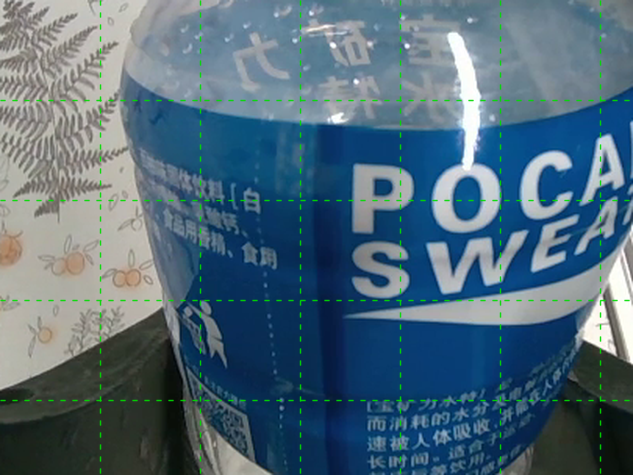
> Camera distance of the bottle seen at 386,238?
0.057 m.
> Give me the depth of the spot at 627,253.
0.322 m.
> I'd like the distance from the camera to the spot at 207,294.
0.068 m.
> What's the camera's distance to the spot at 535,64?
0.058 m.
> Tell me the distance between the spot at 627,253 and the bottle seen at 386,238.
0.311 m.
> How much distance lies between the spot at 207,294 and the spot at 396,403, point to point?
0.024 m.
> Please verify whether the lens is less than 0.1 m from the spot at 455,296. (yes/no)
Yes.
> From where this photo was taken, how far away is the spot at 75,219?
0.369 m.
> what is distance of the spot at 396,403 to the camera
0.066 m.
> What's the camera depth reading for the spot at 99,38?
0.395 m.
